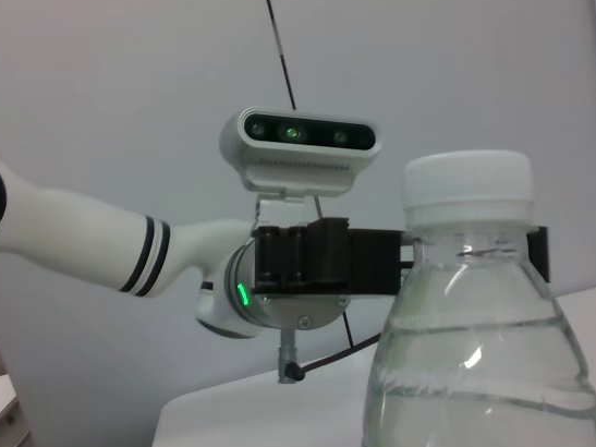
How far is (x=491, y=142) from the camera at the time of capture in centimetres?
77.8

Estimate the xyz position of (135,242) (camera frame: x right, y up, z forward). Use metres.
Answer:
(-0.104, -0.012, 0.424)

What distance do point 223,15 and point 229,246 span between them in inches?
14.60

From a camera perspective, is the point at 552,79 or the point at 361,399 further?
the point at 552,79

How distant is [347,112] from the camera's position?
2.499ft

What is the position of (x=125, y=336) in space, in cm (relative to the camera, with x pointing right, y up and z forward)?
(-20.0, -13.2, 77.3)

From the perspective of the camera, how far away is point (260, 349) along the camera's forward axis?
80.1cm

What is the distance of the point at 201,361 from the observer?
79.2 cm

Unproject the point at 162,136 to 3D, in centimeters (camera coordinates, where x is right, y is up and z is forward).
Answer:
(-15.2, 9.7, 74.6)

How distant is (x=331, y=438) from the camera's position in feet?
2.032

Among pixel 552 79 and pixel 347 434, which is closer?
pixel 347 434

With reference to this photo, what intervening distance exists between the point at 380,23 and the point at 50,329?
0.511 meters

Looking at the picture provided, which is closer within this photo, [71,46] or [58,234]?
[58,234]

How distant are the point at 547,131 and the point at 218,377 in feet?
1.604

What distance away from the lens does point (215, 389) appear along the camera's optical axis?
78.1 centimetres

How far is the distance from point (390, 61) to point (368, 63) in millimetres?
25

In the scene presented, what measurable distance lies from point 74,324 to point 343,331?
1.042ft

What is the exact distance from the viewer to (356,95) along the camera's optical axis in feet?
2.493

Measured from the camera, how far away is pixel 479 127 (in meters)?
0.775

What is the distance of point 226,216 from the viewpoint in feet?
2.526

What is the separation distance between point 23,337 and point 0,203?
421 millimetres

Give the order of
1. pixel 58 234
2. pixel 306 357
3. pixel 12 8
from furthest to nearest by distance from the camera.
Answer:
pixel 306 357
pixel 12 8
pixel 58 234

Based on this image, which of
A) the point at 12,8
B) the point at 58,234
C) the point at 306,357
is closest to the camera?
the point at 58,234
